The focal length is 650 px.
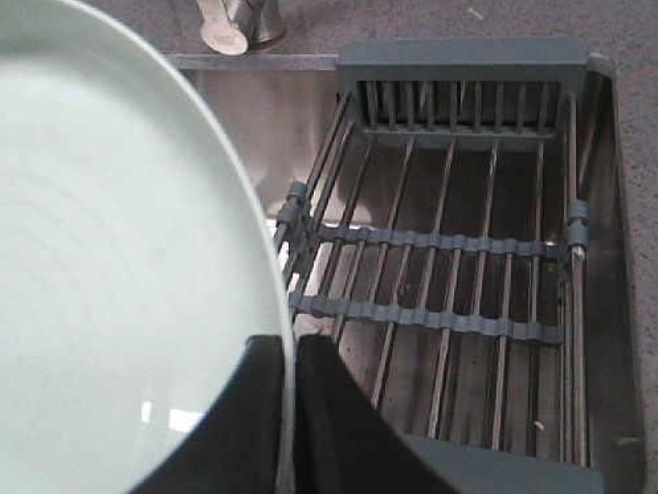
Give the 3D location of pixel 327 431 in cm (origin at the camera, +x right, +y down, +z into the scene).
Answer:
(0.0, 2.3, 8.5)

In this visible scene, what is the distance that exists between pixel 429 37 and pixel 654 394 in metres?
0.347

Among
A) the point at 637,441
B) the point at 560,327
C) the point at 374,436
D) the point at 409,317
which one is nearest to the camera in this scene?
the point at 374,436

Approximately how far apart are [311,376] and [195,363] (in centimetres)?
6.3

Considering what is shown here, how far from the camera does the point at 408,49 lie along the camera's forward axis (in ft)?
1.681

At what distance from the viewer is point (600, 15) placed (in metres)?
0.531

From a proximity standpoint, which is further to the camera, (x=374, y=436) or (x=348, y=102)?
(x=348, y=102)

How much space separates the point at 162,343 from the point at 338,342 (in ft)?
0.827

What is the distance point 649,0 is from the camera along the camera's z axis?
53.1 centimetres

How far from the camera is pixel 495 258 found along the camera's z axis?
0.437m

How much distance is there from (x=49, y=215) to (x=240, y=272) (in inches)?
2.11

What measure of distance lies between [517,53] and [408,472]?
1.515ft

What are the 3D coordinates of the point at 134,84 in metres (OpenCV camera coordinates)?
(-0.047, -0.040, 0.155)

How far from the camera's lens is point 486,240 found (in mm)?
442

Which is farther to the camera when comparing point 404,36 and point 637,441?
point 404,36

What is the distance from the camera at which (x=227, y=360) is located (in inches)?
5.96

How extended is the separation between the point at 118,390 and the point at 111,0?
0.661m

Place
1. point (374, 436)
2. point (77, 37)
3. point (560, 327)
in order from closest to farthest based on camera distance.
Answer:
point (374, 436) → point (77, 37) → point (560, 327)

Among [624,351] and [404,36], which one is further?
[404,36]

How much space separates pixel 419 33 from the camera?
55.9 cm

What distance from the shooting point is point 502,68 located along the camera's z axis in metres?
0.482

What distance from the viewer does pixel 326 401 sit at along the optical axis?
0.092m

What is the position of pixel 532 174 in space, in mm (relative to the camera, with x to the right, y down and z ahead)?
(142, -51, 467)
